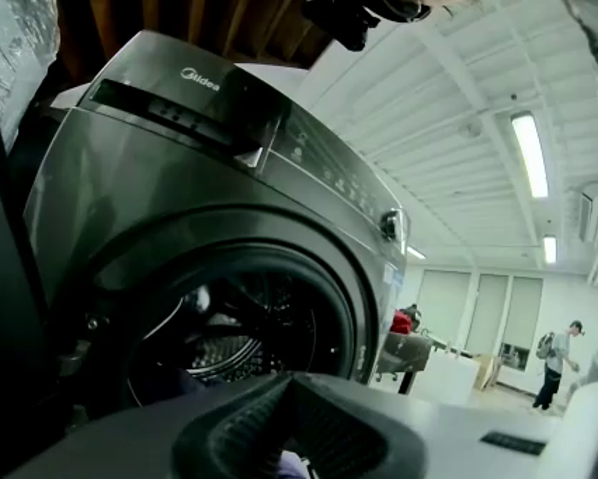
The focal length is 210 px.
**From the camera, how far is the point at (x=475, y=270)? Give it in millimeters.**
From the viewpoint of this photo, the point at (x=475, y=270) is 4144 millimeters away.

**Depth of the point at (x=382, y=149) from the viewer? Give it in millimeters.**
From the lens, the point at (x=382, y=149) is about 2575 millimeters away.

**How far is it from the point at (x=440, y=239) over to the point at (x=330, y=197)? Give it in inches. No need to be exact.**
The distance of the point at (x=440, y=239) from the point at (x=330, y=197) is about 191 inches.

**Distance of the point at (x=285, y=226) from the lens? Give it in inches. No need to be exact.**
The point at (x=285, y=226) appears at a camera distance of 10 inches.

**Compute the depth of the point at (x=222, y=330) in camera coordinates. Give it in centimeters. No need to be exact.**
The depth of the point at (x=222, y=330) is 63 centimeters.

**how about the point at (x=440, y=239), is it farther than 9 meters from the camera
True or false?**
false

